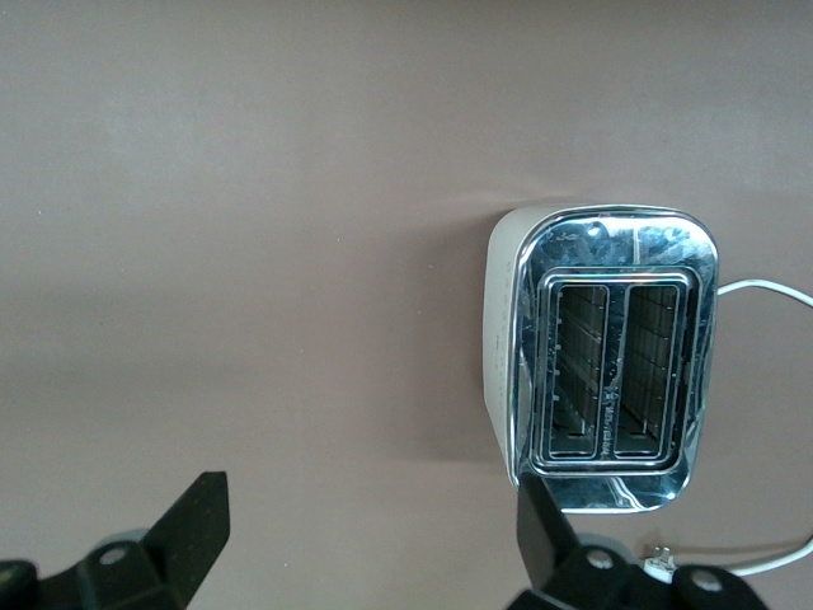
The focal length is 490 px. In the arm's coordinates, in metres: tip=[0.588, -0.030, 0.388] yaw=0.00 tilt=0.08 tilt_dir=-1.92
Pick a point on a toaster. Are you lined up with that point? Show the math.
Toaster: pixel (596, 343)
Spot straight below the gripper: (405, 294)
Error right in the image ≈ 0.153 m
Error up in the image ≈ -0.011 m
Image right, in the arm's axes = (cos(yaw), sin(yaw)) = (cos(0.00), sin(0.00)) = (1.000, 0.000)
Image up, in the arm's axes = (-sin(yaw), cos(yaw)) = (0.000, 1.000)
Move = error right × image right + error up × image up = 0.153 × (1.000, 0.000) + (-0.011) × (0.000, 1.000) = (0.153, -0.011) m
Goal = tip + move = (0.588, -0.030) + (0.153, -0.011) = (0.741, -0.041) m
Distance to move = √(0.153² + (-0.011)²) = 0.153 m
Lined up (within 0.02 m)? 0.153 ≥ 0.02, so no
